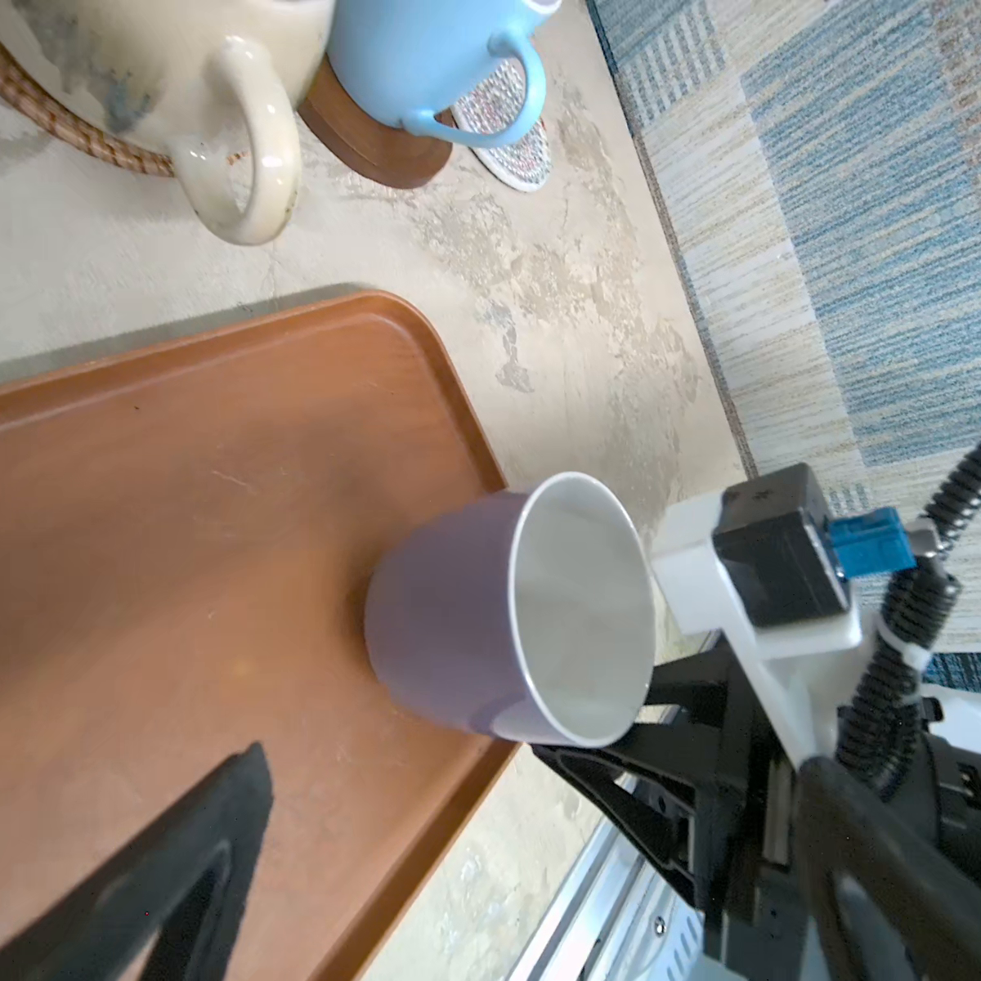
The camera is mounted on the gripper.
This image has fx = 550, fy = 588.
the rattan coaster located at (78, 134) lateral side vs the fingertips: Left
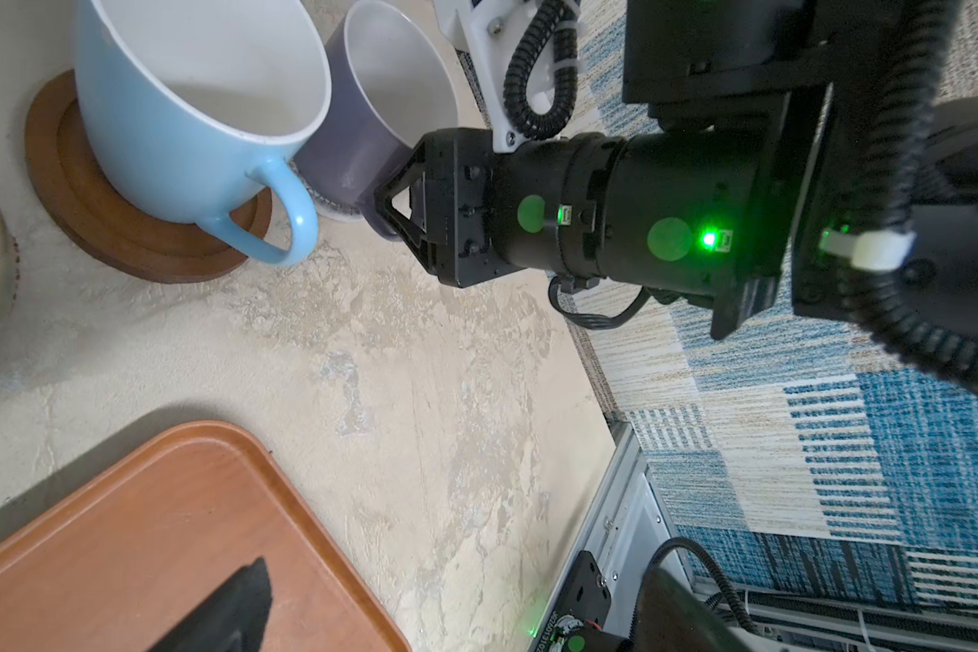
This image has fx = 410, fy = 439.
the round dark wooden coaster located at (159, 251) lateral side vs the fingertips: Left
